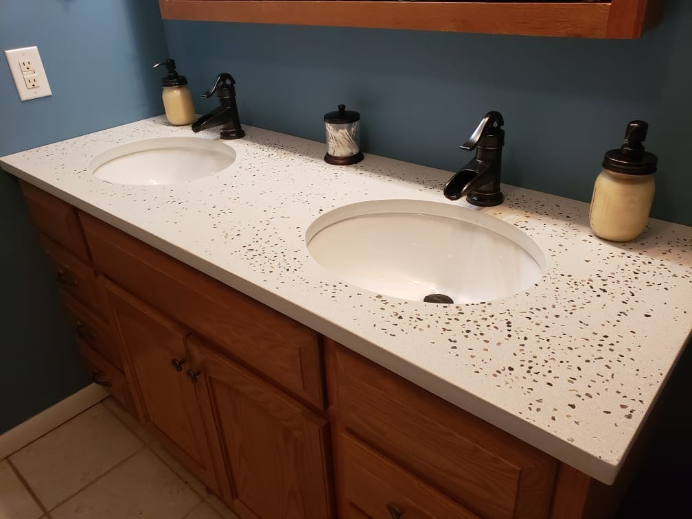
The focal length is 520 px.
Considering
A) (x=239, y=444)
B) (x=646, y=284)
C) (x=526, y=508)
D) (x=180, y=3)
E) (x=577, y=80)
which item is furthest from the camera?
(x=180, y=3)

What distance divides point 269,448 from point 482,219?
1.91ft

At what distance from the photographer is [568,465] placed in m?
0.53

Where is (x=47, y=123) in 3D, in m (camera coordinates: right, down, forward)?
(-0.82, -0.37, 1.41)

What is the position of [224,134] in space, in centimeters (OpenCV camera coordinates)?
(-32, -33, 137)

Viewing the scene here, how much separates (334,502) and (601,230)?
64 cm

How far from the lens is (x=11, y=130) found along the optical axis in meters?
1.35

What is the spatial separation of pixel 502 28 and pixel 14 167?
1.18m

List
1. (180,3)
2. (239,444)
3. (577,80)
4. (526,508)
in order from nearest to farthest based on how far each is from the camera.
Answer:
1. (526,508)
2. (577,80)
3. (239,444)
4. (180,3)

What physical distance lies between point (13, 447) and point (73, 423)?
6.8 inches

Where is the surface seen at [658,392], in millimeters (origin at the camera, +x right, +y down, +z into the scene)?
(324, 138, 535)

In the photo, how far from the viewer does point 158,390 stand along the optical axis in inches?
50.2

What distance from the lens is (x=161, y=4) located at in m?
1.35

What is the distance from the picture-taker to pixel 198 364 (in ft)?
3.38

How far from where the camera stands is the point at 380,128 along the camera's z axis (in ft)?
3.84

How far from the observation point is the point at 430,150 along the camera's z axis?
3.63ft

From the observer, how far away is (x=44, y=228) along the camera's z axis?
1395 millimetres

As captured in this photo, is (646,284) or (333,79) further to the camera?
(333,79)

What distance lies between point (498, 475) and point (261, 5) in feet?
3.27

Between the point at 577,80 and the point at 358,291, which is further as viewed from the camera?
the point at 577,80

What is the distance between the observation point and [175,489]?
4.81 feet

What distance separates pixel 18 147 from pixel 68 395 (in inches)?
31.9
